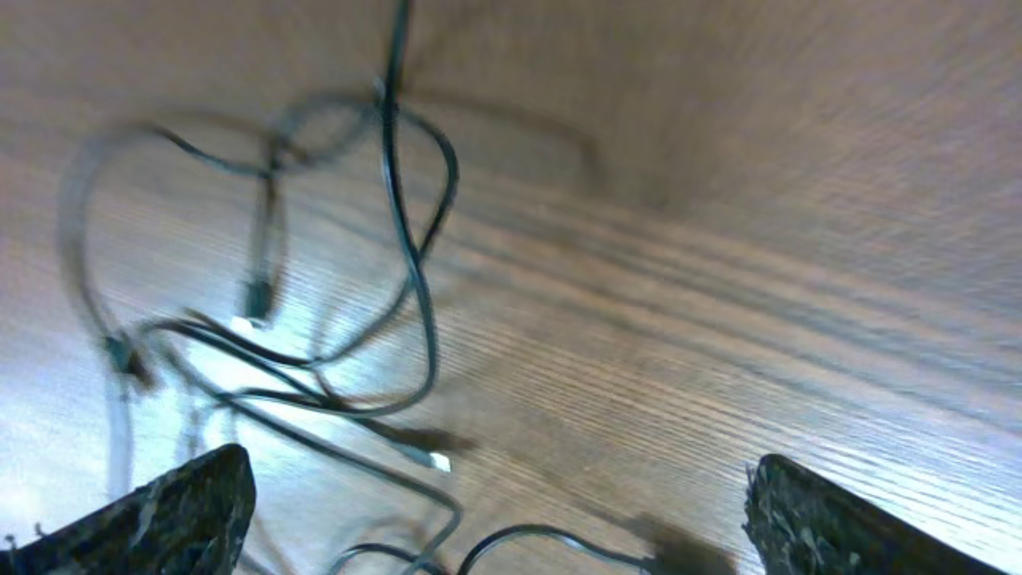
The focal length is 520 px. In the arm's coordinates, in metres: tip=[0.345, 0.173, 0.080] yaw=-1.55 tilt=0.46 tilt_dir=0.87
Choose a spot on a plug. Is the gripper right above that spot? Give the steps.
Plug: pixel (438, 463)
Spot straight below the gripper: (598, 359)
Offset right in the picture: about -0.063 m
Offset up in the picture: about -0.050 m
Picture right, in the arm's axes = (cos(yaw), sin(yaw)) = (cos(-1.55), sin(-1.55)) = (0.021, -1.000)
Picture up, in the arm's axes = (-sin(yaw), cos(yaw)) = (1.000, 0.021)
Move = offset right * picture right + offset up * picture up = -0.063 * (0.021, -1.000) + (-0.050) * (1.000, 0.021) = (-0.051, 0.062) m
Goal = tip + move = (0.345, 0.173) + (-0.051, 0.062) = (0.294, 0.235) m
Distance to move = sqrt((-0.051)^2 + 0.062^2) = 0.080 m
Lined up (within 0.02 m)? 0.080 >= 0.02, so no
